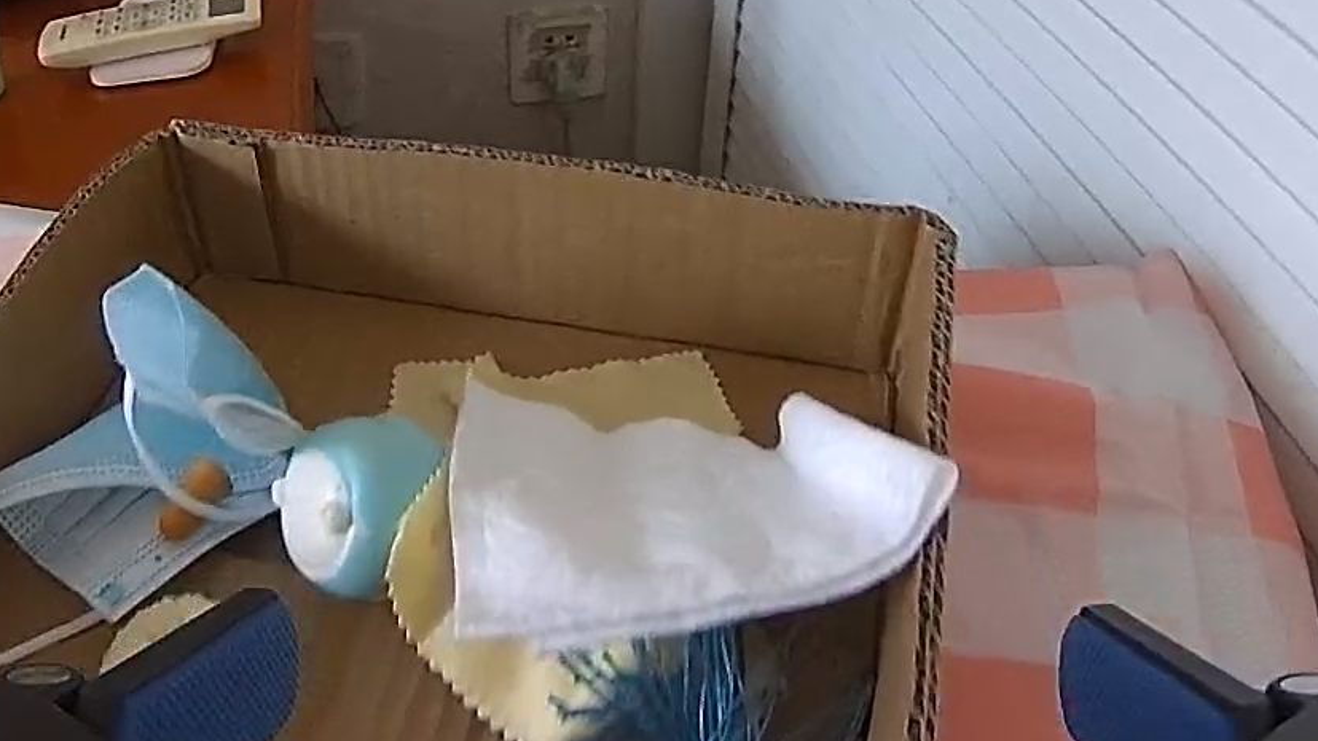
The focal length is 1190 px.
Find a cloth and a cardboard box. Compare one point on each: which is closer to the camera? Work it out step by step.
Cloth: pixel (585, 537), depth ≈ 25.3 cm
Cardboard box: pixel (356, 257), depth ≈ 37.3 cm
Depths: 25.3 < 37.3
Closer to the camera: cloth
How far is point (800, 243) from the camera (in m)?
0.343
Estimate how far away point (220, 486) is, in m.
0.289
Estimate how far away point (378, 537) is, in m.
0.260
